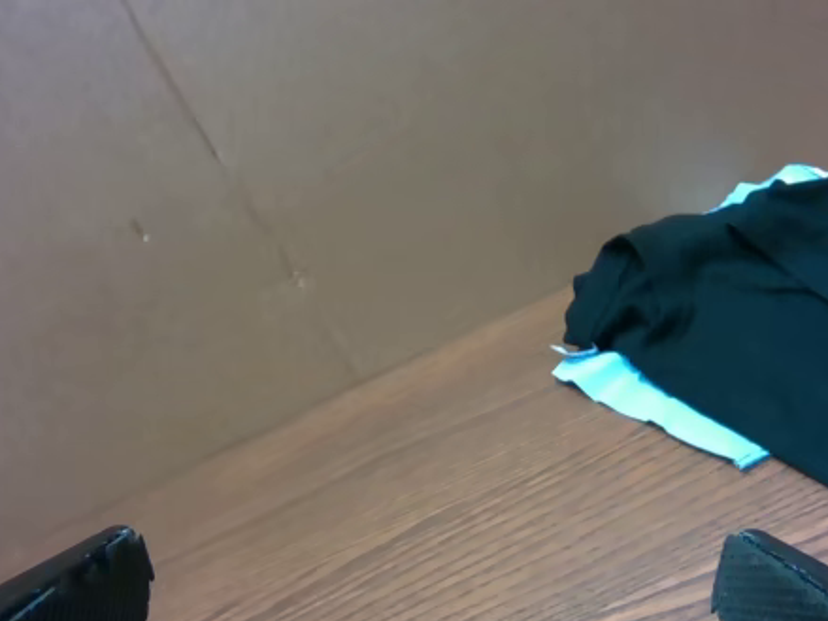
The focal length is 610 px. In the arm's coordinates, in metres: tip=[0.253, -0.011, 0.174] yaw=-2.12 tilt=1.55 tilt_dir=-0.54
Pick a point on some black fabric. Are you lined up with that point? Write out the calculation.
Black fabric: at (825, 308)
Going straight down, the gripper lands: below the picture
Error right in the picture ≈ 0.179 m
Error up in the picture ≈ 0.265 m
Picture right, in the arm's axes = (cos(yaw), sin(yaw)) = (cos(-2.12), sin(-2.12)) = (-0.522, -0.853)
Picture up, in the arm's axes = (-sin(yaw), cos(yaw)) = (0.853, -0.522)
Move = error right × picture right + error up × picture up = 0.179 × (-0.522, -0.853) + 0.265 × (0.853, -0.522) = (0.133, -0.291) m
New position = tip + move = (0.253, -0.011) + (0.133, -0.291) = (0.386, -0.302) m
Length of the move = √(0.133² + (-0.291)²) = 0.320 m
Lined up (within 0.02 m)? 0.320 ≥ 0.02, so no
